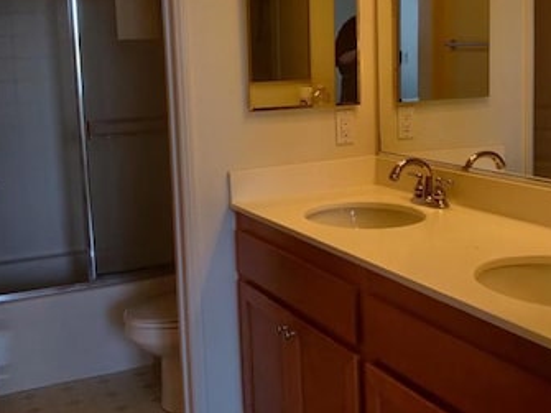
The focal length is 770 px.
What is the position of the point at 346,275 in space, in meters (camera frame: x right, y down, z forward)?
(0.17, 0.17, 1.88)

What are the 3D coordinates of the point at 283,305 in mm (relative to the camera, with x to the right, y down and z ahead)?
(25, 280, 2238)

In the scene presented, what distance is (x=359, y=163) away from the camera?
2.67 metres

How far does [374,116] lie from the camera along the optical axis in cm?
267

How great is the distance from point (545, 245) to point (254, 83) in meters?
1.09

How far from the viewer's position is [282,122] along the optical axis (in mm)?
2539

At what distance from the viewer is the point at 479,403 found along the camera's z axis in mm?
1438

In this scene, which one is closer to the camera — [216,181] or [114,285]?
[216,181]

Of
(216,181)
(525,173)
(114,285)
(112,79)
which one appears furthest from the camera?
(112,79)

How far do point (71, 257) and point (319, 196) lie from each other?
221 cm

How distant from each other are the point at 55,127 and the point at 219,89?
79.7 inches

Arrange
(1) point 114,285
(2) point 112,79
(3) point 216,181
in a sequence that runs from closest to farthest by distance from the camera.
1. (3) point 216,181
2. (1) point 114,285
3. (2) point 112,79

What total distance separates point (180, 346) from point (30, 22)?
215 centimetres

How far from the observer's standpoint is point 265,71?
2.48 metres

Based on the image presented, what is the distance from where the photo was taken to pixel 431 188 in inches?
91.8

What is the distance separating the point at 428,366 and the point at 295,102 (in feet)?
3.92

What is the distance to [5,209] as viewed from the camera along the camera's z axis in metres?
4.19

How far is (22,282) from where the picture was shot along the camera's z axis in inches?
165

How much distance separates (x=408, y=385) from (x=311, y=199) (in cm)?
94

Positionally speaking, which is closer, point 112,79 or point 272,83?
point 272,83

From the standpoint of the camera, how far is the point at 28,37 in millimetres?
4055

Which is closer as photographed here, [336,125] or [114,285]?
[336,125]

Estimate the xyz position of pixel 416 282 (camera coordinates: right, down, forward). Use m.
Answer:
(0.28, 0.15, 1.55)
